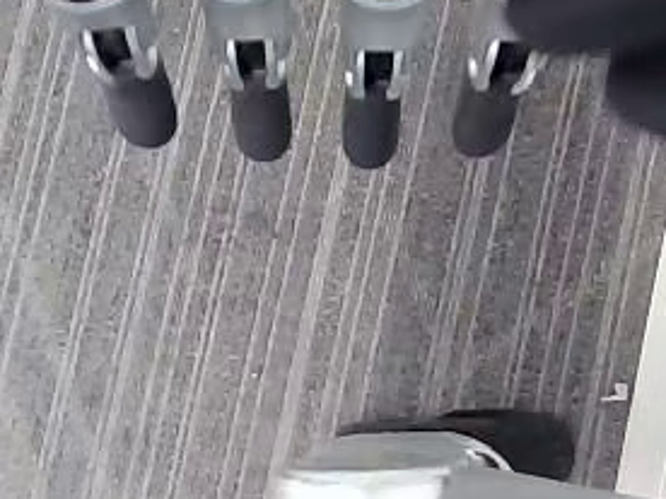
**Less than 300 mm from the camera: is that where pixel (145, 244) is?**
no

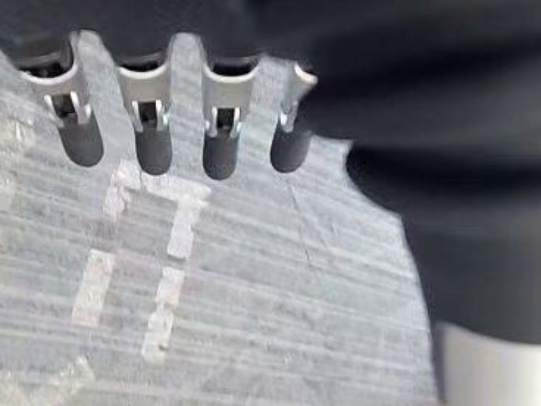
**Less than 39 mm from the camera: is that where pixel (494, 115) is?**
no

